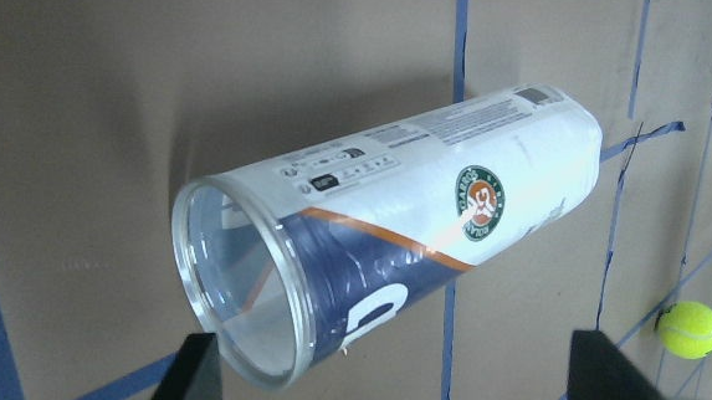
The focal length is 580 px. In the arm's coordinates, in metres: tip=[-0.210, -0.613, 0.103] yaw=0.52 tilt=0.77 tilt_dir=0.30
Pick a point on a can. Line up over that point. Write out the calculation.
Can: at (307, 245)
Where the gripper would land: (328, 302)
Error right in the picture ≈ -0.002 m
Error up in the picture ≈ 0.017 m
Picture right, in the arm's axes = (cos(yaw), sin(yaw)) = (cos(0.52), sin(0.52)) = (0.868, 0.497)
Picture up, in the arm's axes = (-sin(yaw), cos(yaw)) = (-0.497, 0.868)
Move = error right · picture right + error up · picture up = -0.002 · (0.868, 0.497) + 0.017 · (-0.497, 0.868) = (-0.010, 0.014) m
Goal = tip + move = (-0.210, -0.613) + (-0.010, 0.014) = (-0.220, -0.599) m
Length of the move = √((-0.010)² + 0.014²) = 0.017 m
Lined up already (within 0.02 m)? 0.017 < 0.02, so yes
